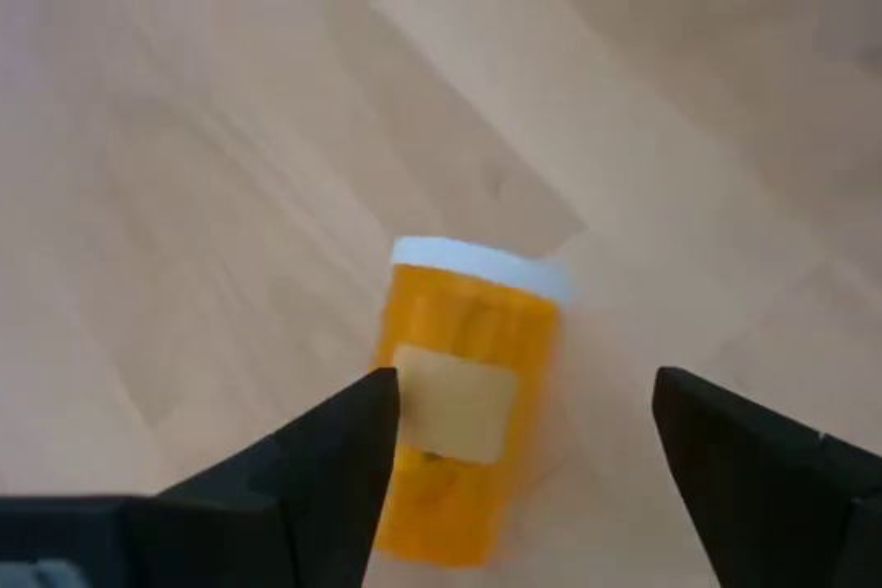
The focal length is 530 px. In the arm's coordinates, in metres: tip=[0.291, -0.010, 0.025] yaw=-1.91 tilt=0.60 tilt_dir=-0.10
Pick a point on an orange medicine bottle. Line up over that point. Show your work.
Orange medicine bottle: at (464, 400)
Where the gripper would land: (530, 390)
Offset right in the picture ≈ -0.014 m
Offset up in the picture ≈ -0.003 m
Picture right, in the arm's axes = (cos(yaw), sin(yaw)) = (cos(-1.91), sin(-1.91)) = (-0.333, -0.943)
Picture up, in the arm's axes = (-sin(yaw), cos(yaw)) = (0.943, -0.333)
Move = offset right × picture right + offset up × picture up = -0.014 × (-0.333, -0.943) + (-0.003) × (0.943, -0.333) = (0.002, 0.014) m
New position = tip + move = (0.291, -0.010) + (0.002, 0.014) = (0.293, 0.004) m
Length of the move = √(0.002² + 0.014²) = 0.014 m
Already lined up (within 0.02 m)? 0.014 < 0.02, so yes
